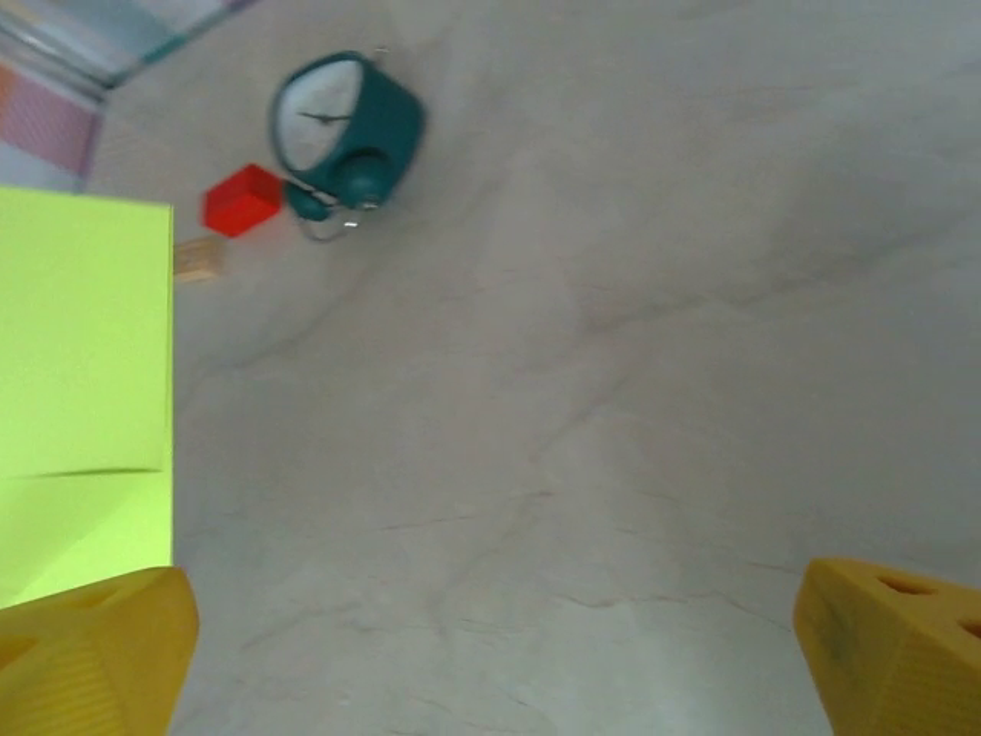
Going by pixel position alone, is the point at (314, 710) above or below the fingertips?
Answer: Below.
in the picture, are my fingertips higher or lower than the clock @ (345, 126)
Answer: Lower.
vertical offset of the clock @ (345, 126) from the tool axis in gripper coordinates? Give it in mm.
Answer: Up 46 millimeters.
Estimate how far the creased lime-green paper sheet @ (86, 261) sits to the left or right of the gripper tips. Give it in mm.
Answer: Left 136 millimeters.
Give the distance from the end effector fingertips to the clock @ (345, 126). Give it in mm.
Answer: ~311 millimeters.
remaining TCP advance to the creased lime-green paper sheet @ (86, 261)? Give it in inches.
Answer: ~5.1 inches.
